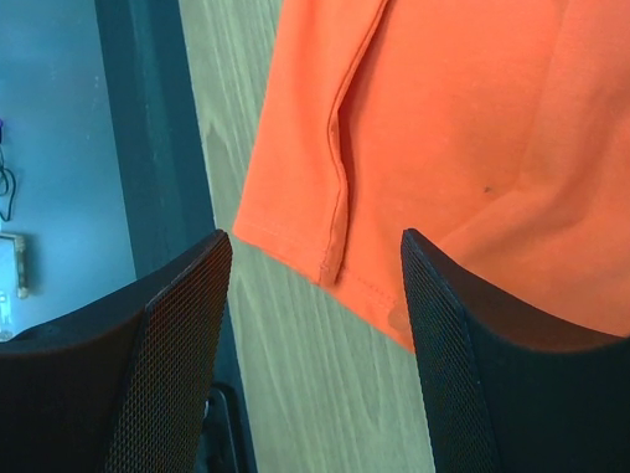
Going 30 mm along the direction the fingers point: short of the bright orange-red fabric t-shirt at (497, 82) still? yep
left or right of the jaws: the bright orange-red fabric t-shirt at (497, 82) right
